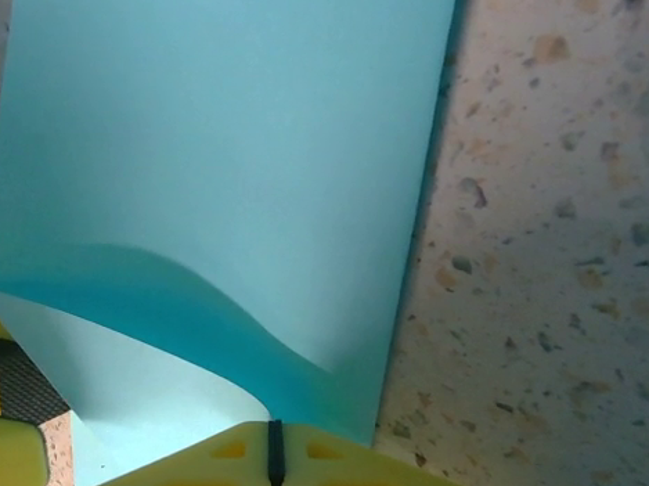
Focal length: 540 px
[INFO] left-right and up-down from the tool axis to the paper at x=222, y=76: Left 1.0 centimetres and up 5.7 centimetres.
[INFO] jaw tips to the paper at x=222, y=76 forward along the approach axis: 3.0 centimetres.
